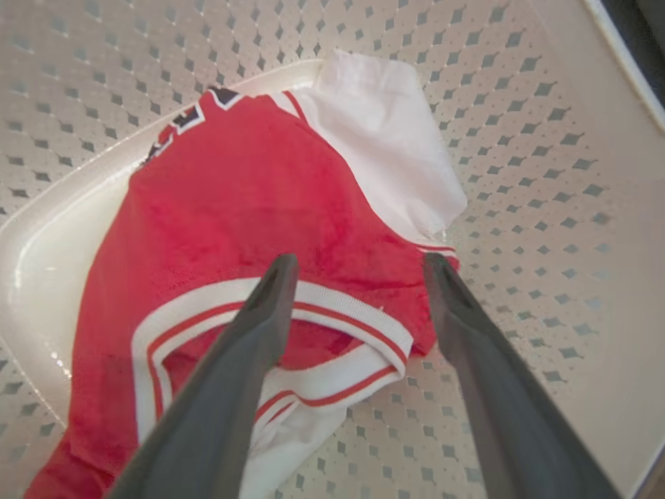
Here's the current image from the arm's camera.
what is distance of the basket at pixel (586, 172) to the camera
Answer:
Close to 126 millimeters.
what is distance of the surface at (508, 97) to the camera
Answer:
Close to 138 millimeters.
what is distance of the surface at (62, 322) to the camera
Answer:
Close to 195 millimeters.
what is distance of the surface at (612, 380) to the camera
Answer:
Close to 104 millimeters.
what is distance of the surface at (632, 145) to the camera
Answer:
Close to 107 millimeters.
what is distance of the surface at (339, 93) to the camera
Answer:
Close to 200 millimeters.
